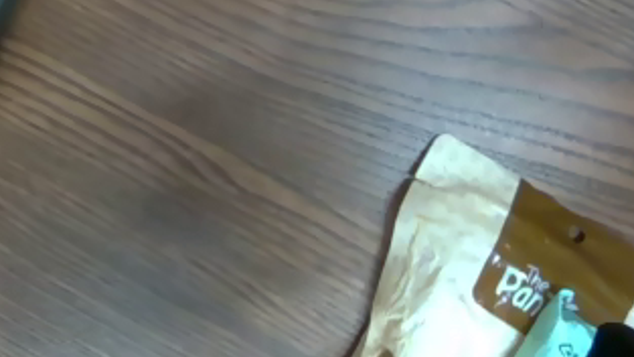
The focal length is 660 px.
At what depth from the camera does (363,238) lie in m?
0.33

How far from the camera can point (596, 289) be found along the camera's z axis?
312 millimetres

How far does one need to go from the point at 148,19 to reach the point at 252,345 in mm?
169

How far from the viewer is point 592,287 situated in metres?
0.31

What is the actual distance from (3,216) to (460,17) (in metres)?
0.25

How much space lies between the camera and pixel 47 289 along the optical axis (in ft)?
1.07

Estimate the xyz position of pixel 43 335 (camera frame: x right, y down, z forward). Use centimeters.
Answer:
(-14.0, 8.0, 33.0)

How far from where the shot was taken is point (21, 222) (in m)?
0.32

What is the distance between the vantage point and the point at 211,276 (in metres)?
0.33

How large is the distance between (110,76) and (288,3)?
0.10 metres

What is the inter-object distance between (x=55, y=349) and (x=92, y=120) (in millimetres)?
118

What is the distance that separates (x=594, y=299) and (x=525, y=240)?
4.0cm

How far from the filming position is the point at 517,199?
0.32 m

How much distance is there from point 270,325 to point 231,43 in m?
0.14

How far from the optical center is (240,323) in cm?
33.0

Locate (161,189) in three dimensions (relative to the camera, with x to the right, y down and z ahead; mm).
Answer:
(-78, 5, 322)

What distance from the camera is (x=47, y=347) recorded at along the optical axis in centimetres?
33.0

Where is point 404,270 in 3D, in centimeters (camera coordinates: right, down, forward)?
(3.8, 4.1, 30.4)
